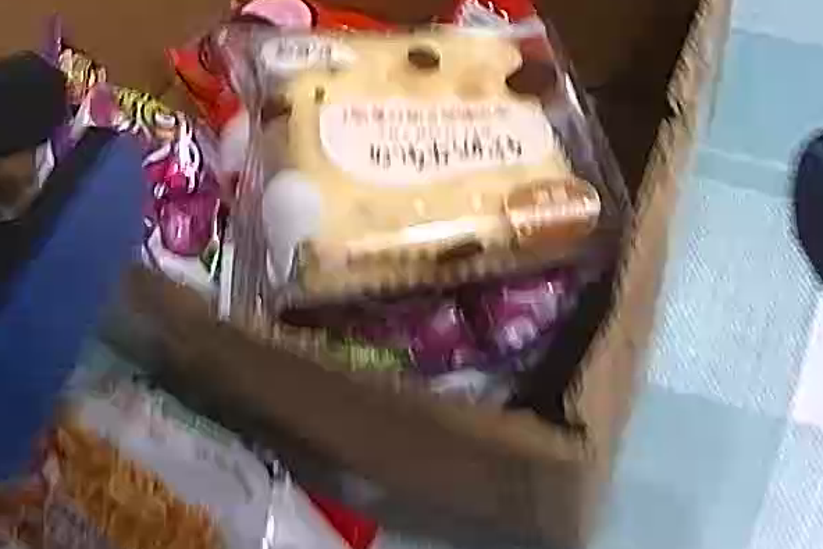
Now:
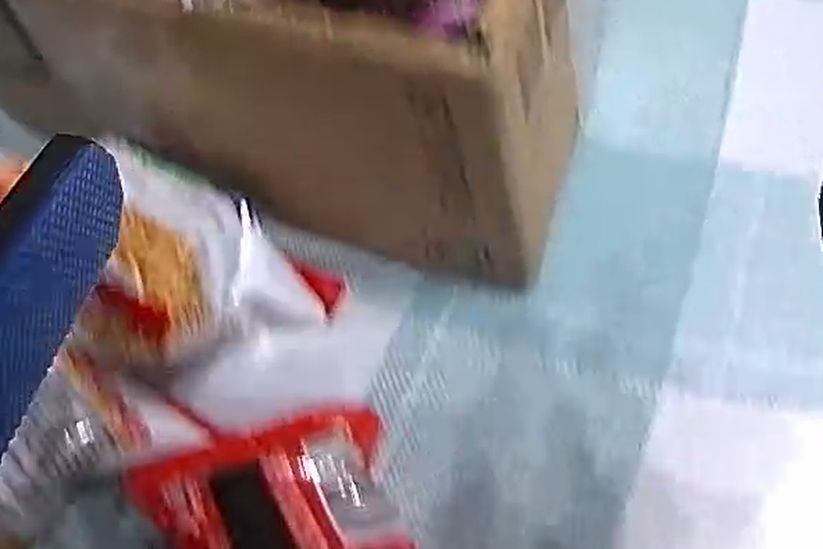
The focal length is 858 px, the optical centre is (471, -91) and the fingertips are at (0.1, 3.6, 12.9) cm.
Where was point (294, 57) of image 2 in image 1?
[351, 393]
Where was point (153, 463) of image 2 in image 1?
out of view
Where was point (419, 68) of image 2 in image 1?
[502, 447]
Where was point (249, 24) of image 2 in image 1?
[303, 359]
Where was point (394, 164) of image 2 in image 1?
[449, 465]
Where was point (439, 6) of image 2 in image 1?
[517, 296]
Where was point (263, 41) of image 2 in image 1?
[318, 373]
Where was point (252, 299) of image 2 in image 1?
out of view
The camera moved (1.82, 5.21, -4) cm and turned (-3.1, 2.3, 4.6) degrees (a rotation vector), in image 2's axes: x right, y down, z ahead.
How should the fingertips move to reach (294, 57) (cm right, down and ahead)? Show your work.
In image 1: (351, 393)
Lens distortion: too large to triangulate
Estimated depth ≈ 18.8 cm
Right of the camera = (x − centre x) × depth ÷ focal length = (294 − 471) × 18.8 ÷ 858 = -3.9 cm
Down from the camera = (y − centre y) × depth ÷ focal length = (57 − (-91)) × 18.8 ÷ 858 = 3.2 cm
Offset = (right, down, depth) − fingertips = (-3.9, 3.2, 18.8) − (0.1, 3.6, 12.9) = (-4.0, -0.4, 5.9) cm
Between the fingers? no
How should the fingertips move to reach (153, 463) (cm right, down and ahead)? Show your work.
In image 1: out of view, so can't triangulate
Estimated depth ≈ 18.1 cm
Right of the camera ≈ -8.4 cm
Down from the camera ≈ 14.7 cm
Offset = (right, down, depth) − fingertips = (-8.4, 14.7, 18.1) − (0.1, 3.6, 12.9) = (-8.5, 11.1, 5.2) cm
Between the fingers? no
